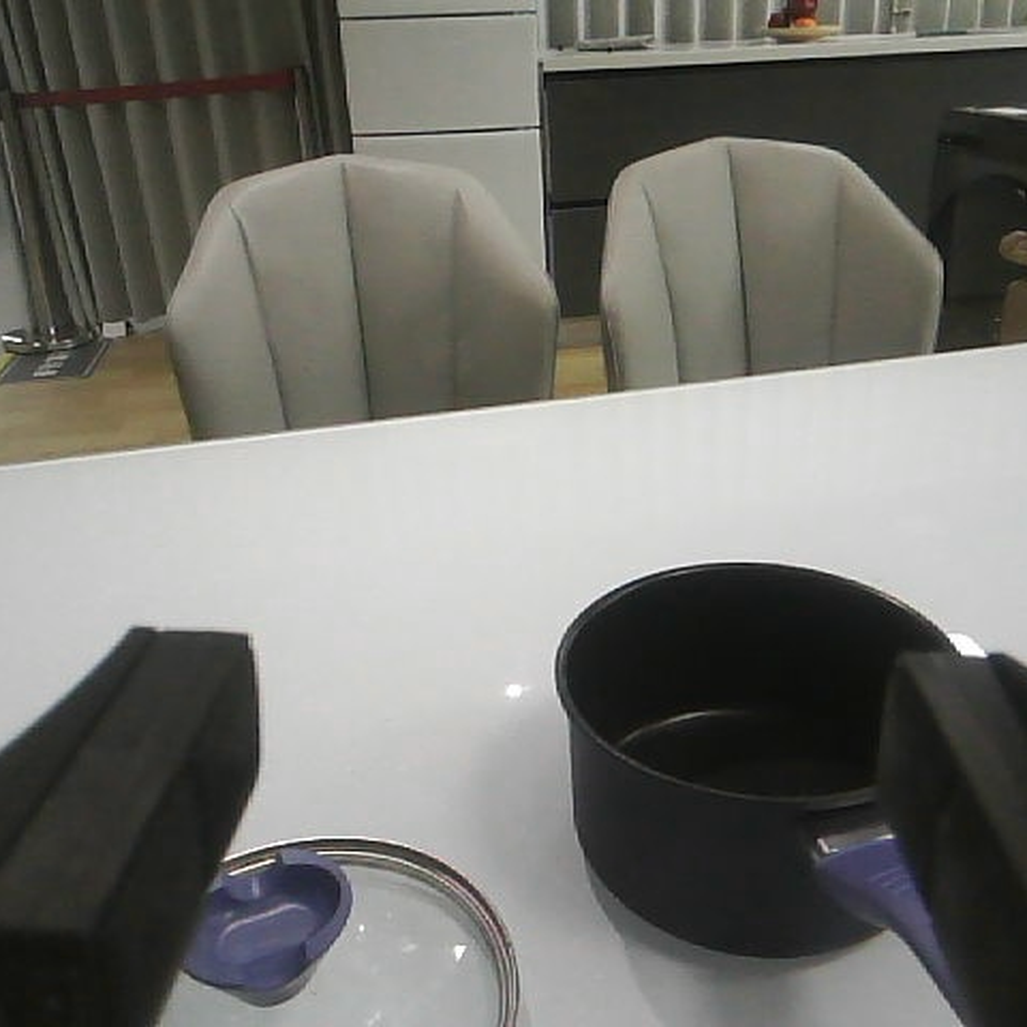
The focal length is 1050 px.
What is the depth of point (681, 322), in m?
1.368
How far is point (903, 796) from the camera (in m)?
0.107
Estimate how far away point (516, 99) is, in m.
2.741
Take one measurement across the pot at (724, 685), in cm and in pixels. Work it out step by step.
True span ≈ 16.9 cm
Opposite edges: (680, 938), (777, 566)
Span in the image = √((777 − 680)² + (938 − 566)²) = 384 px
